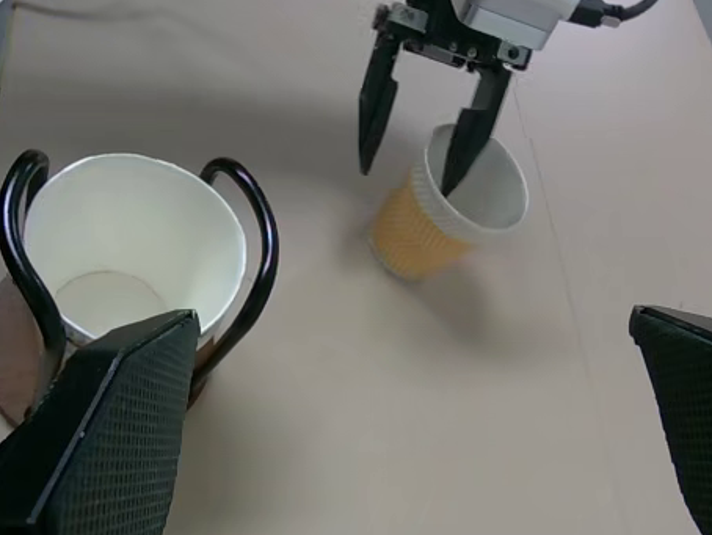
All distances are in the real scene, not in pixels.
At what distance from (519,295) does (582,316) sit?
0.059 m

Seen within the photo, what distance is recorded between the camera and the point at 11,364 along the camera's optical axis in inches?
10.85

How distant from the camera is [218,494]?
11.61 inches

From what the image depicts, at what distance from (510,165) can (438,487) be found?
0.626ft

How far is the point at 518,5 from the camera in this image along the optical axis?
0.865ft

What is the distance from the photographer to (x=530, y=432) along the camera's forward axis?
0.399 m

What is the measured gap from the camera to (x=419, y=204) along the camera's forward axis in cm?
34.2

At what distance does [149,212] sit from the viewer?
263mm

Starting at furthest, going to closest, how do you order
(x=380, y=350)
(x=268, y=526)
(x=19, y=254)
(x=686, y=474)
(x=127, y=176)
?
(x=380, y=350)
(x=268, y=526)
(x=127, y=176)
(x=19, y=254)
(x=686, y=474)

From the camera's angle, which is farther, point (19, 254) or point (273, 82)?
point (273, 82)

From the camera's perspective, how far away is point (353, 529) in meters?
0.319

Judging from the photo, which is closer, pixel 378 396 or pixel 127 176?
pixel 127 176

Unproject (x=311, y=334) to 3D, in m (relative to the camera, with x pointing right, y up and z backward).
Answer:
(-0.025, -0.038, -0.354)

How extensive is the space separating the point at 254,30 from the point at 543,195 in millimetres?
256

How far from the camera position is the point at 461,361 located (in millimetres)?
397

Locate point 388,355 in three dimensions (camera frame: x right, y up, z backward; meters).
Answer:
(0.019, -0.053, -0.373)

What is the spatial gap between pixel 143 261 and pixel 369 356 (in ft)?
0.463

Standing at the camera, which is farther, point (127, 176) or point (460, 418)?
point (460, 418)

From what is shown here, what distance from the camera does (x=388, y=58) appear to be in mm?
322

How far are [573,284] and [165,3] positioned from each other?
0.351 metres

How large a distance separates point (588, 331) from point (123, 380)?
43.9 centimetres

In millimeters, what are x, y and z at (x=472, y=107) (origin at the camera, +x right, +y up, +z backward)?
(63, 87, -336)

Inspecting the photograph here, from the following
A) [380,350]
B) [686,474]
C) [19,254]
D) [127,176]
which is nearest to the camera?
[686,474]
